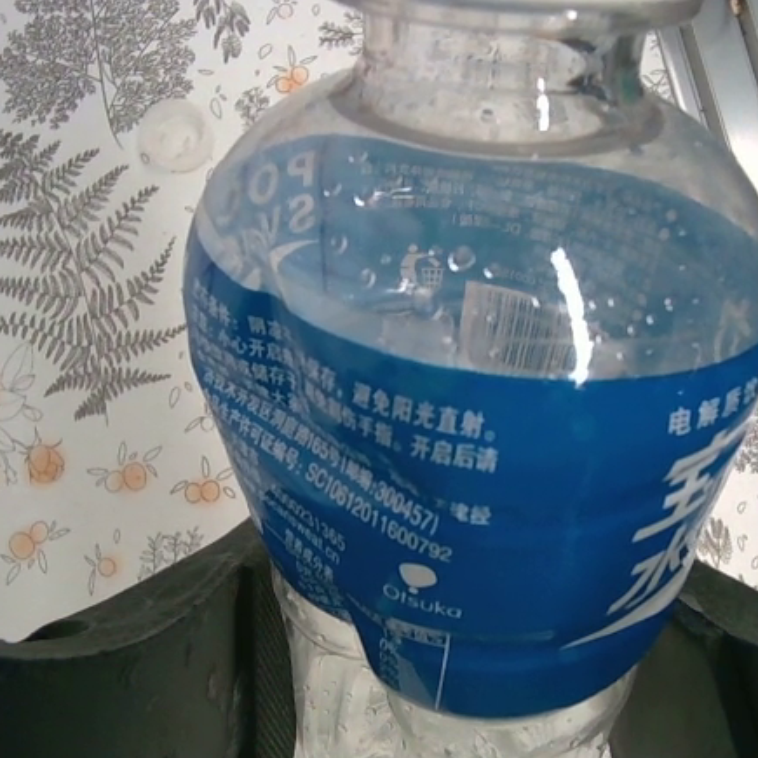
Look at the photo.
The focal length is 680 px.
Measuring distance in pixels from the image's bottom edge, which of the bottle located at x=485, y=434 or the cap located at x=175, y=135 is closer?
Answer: The bottle.
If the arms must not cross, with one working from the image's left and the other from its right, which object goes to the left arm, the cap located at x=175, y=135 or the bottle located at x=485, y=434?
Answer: The cap.
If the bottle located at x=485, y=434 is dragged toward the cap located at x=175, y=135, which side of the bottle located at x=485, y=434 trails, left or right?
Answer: Right.
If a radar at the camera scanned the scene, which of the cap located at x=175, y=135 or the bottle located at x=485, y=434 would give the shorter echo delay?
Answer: The bottle.
